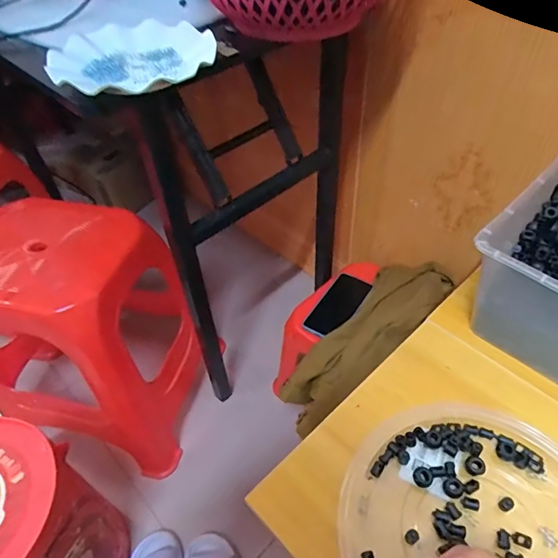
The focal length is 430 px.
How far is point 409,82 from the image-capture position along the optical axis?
2.339 feet

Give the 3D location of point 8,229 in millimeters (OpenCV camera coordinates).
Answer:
(-485, -89, 779)

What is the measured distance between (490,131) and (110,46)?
0.553 m

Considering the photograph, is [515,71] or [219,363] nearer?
[515,71]

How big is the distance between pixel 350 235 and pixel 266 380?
396 mm

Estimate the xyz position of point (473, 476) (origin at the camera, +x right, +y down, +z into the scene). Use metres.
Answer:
(0.181, 0.183, 0.402)

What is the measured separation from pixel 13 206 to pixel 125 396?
1.316 ft

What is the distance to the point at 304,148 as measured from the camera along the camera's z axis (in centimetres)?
80.5

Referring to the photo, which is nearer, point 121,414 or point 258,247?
point 121,414

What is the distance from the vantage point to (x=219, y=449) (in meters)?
0.966

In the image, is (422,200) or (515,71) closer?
(515,71)

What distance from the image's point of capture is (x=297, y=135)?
77.9 cm

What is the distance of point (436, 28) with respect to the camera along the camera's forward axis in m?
0.634

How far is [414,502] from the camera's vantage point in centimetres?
39.5

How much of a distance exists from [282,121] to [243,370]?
1.947ft

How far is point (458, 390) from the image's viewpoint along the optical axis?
0.481 metres

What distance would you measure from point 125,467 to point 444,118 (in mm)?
889

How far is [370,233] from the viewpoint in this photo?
3.349 feet

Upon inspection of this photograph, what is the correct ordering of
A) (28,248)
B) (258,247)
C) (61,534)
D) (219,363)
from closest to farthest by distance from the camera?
(61,534) → (28,248) → (219,363) → (258,247)

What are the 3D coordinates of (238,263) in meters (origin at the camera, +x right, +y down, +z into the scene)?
(-0.114, -0.044, 1.208)

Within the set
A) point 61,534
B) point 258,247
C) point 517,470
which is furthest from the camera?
point 258,247

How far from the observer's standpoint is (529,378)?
479mm

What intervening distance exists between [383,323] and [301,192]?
20.79 inches
